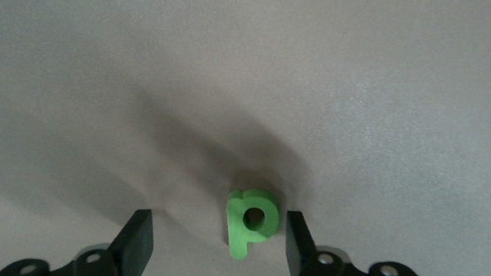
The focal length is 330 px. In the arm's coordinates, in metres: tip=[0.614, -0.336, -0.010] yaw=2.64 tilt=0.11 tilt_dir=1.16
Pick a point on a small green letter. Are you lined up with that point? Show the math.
Small green letter: pixel (246, 230)
Spot straight below the gripper: (218, 237)
Error right in the image ≈ 0.014 m
Error up in the image ≈ 0.011 m
Image right, in the arm's axes = (cos(yaw), sin(yaw)) = (cos(2.64), sin(2.64)) = (-0.877, 0.481)
Image up, in the arm's axes = (-sin(yaw), cos(yaw)) = (-0.481, -0.877)
Move = error right × image right + error up × image up = 0.014 × (-0.877, 0.481) + 0.011 × (-0.481, -0.877) = (-0.018, -0.003) m
Target = tip + move = (0.614, -0.336) + (-0.018, -0.003) = (0.596, -0.339) m
Distance to move = √((-0.018)² + (-0.003)²) = 0.018 m
Lined up (within 0.02 m)? 0.018 < 0.02, so yes
